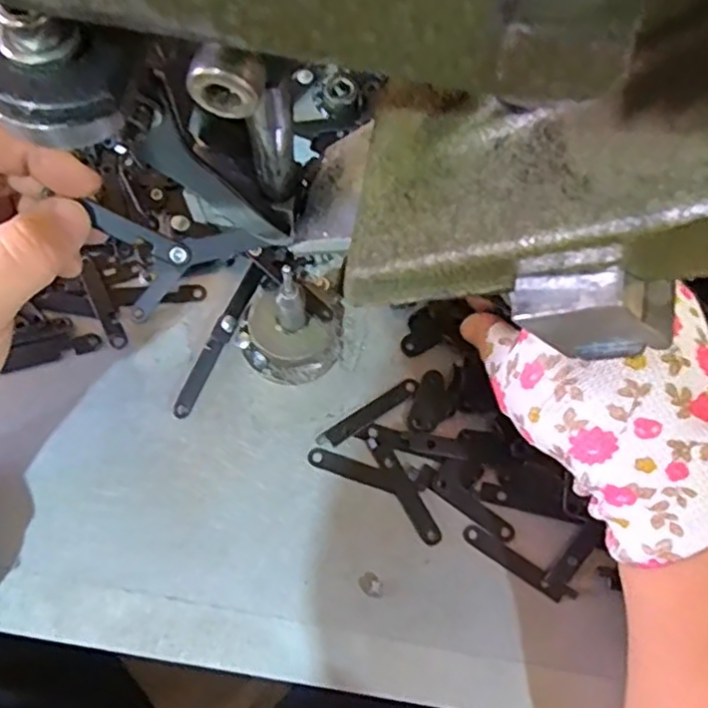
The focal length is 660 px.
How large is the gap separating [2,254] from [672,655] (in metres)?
0.253

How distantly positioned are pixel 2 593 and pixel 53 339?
0.113 m

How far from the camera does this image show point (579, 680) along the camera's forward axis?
28.0 centimetres

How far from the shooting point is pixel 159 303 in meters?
0.315

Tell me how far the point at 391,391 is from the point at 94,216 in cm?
15.0

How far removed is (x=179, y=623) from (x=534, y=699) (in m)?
0.154

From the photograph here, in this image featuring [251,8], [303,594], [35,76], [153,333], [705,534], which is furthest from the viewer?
[153,333]

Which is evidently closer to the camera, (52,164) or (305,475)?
(52,164)

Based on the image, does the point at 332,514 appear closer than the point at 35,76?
No

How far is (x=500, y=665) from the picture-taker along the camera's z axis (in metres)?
0.283

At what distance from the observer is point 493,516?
0.979 feet

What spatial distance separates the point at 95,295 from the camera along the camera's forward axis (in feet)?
1.021

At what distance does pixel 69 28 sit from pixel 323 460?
0.219m

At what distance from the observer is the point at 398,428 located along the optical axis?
0.305 metres

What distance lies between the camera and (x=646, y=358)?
0.724ft

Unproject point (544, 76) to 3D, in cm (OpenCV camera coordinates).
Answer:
(2.2, -3.2, 7.6)

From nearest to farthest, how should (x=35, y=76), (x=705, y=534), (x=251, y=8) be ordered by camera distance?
(x=251, y=8), (x=35, y=76), (x=705, y=534)

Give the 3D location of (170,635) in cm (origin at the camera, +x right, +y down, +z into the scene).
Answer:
(-7.8, 12.0, 27.9)

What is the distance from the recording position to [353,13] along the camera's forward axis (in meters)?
0.071

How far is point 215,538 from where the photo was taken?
0.291 m

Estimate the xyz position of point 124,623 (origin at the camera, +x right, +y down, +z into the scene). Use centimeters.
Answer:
(-9.8, 11.5, 27.9)

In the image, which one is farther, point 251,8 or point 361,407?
point 361,407

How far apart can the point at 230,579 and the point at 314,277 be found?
0.145 meters
